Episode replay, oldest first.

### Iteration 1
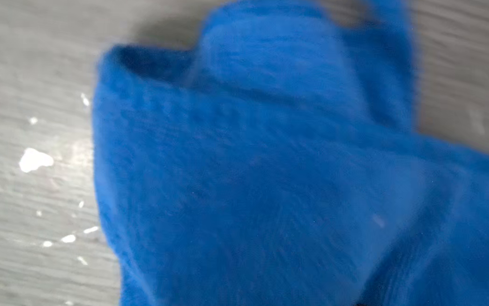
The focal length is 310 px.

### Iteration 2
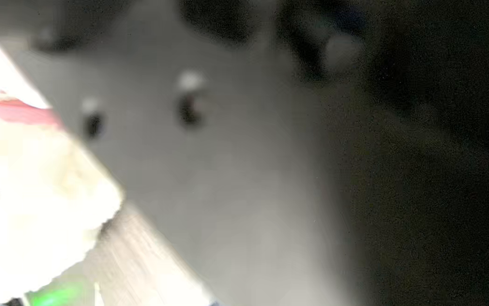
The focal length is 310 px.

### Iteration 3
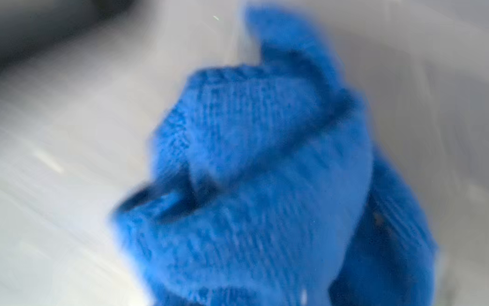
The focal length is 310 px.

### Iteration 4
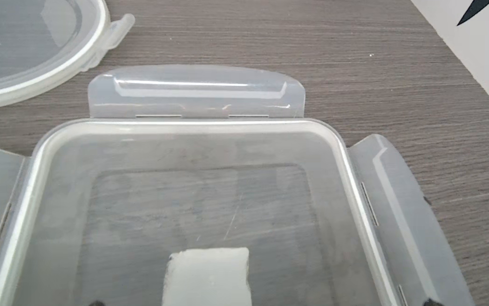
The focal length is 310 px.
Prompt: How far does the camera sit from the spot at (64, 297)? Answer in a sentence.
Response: I'd estimate 144 mm.

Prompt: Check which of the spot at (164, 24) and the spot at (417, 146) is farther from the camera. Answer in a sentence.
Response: The spot at (164, 24) is further away.

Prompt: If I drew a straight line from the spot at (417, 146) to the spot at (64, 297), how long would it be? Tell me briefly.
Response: Estimated: 217 mm.

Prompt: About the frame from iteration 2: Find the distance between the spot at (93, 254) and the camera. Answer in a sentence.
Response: It's roughly 286 mm from the lens.

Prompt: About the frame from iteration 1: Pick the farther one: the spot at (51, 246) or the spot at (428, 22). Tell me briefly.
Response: The spot at (51, 246), by depth.

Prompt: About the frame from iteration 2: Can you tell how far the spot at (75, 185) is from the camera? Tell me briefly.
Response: Approximately 228 mm.

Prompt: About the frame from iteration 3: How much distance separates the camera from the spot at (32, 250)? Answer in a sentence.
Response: I'd say 190 mm.

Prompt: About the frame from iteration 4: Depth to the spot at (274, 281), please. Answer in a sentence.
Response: The depth is 150 mm.

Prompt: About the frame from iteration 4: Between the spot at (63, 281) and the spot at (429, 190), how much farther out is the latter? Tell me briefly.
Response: by 42 mm

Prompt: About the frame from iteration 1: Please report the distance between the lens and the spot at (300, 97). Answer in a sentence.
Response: I'd say 80 mm.

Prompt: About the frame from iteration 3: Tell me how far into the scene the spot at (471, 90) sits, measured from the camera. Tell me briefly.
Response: 82 mm or so.

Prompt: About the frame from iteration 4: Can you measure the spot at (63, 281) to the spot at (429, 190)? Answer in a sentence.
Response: My estimate is 202 mm.

